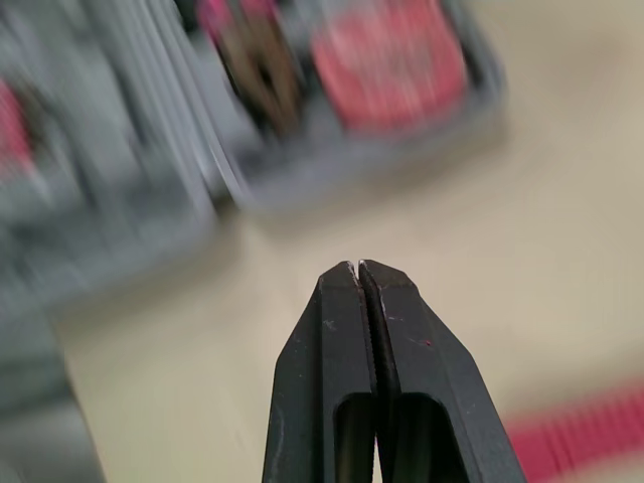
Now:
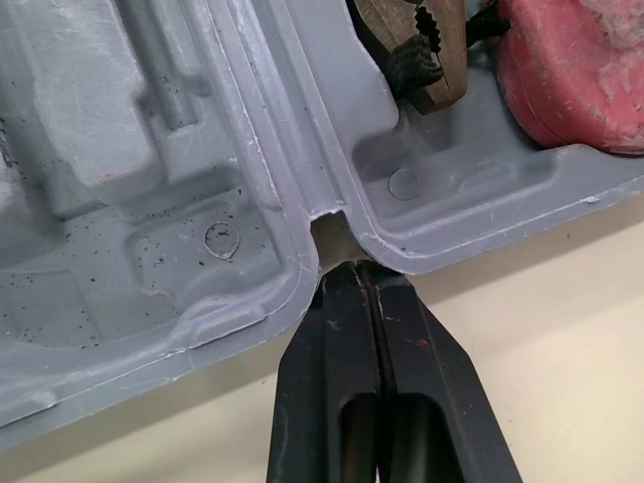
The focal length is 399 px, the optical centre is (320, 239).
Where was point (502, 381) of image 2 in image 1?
hidden
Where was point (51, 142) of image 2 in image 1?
[98, 175]
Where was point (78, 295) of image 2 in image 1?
[107, 249]
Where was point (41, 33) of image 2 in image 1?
[98, 129]
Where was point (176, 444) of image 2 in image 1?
[151, 333]
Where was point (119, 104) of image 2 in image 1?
[127, 155]
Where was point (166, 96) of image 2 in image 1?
[149, 149]
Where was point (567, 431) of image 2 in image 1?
hidden
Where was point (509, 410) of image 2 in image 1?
hidden
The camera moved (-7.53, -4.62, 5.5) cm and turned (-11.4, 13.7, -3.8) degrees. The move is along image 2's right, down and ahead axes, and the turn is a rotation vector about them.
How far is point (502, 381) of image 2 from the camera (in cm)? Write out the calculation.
Match in image 1: hidden, so can't triangulate
Depth by eye ≈ 10.5 cm
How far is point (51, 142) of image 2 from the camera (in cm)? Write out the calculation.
Match in image 1: (98, 175)
Lens distortion: small
With the camera's turn undone = (98, 175) rotated by (11.4, -13.7, 3.8) degrees = (-62, 45)
Parallax in x = -62 - 51 = -113 px
Pixels from centre = -62 - 320 = -382 px
Depth = (focal length * move right - pixels from centre * move ahead) / parallax = (399 * (-7.53) - (-382) * 5.5) / (-113) = (-3004.47 - (-2101)) / (-113) = -903.47 / (-113) = 8.0 cm
